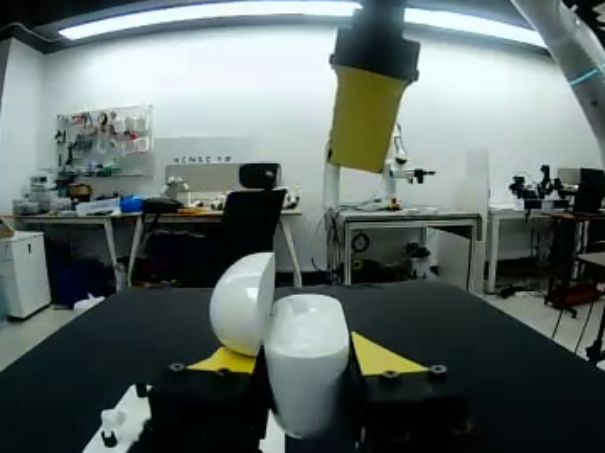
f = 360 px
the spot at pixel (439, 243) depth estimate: 328.5 cm
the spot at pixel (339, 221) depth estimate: 240.5 cm
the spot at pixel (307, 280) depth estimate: 326.0 cm
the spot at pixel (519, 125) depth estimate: 307.8 cm
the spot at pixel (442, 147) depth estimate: 308.3 cm
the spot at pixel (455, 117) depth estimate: 306.3 cm
